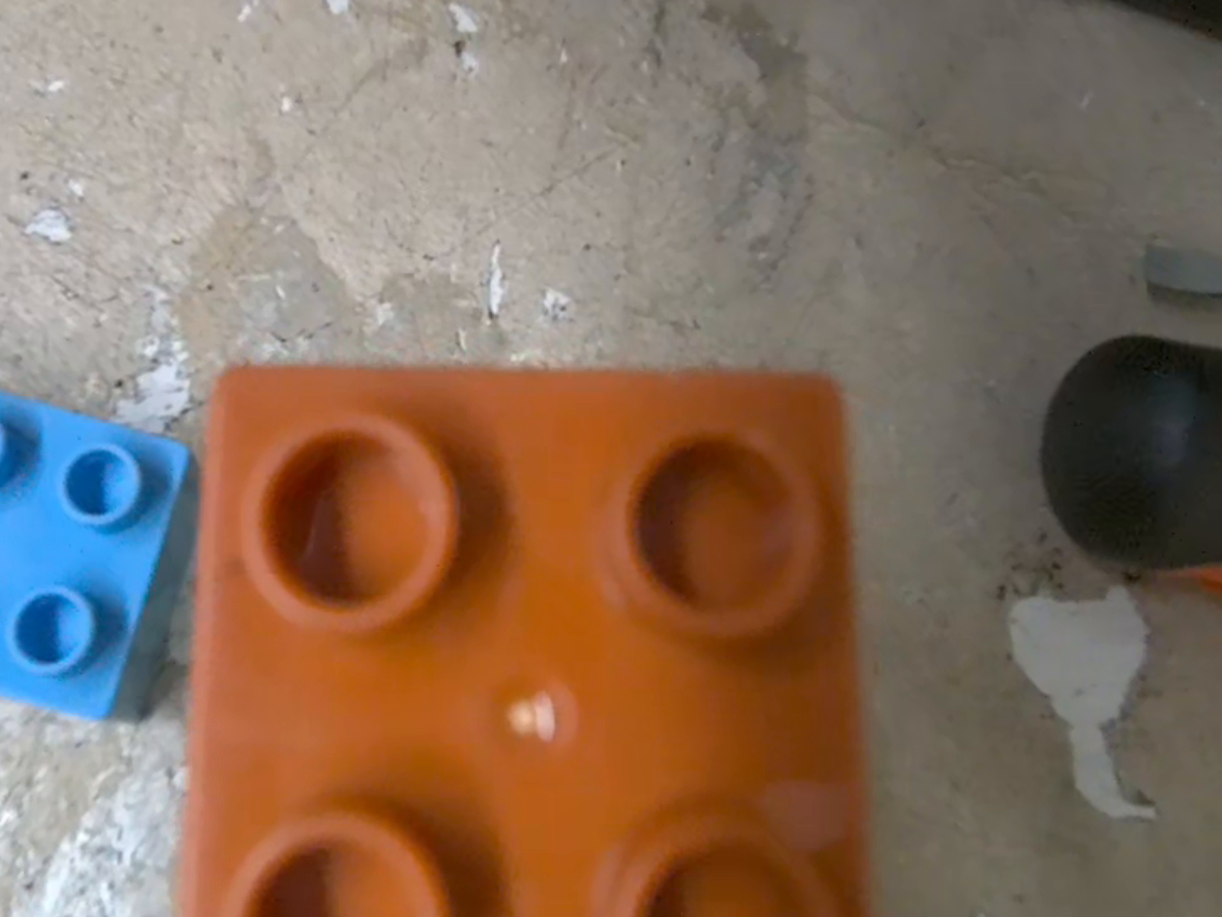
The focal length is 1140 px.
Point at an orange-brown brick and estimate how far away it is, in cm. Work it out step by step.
Location: (521, 845)
Edge pixels: (190, 741), (859, 744)
Span in the image = sqrt((859 - 190)^2 + (744 - 741)^2) = 669 px
Real span: about 3.1 cm
Depth = focal length * real span / span in the image = 1140 * 3.1 / 669 = 5.3 cm
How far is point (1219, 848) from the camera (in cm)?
15.8
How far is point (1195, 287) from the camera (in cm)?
17.8
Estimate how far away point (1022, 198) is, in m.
0.181
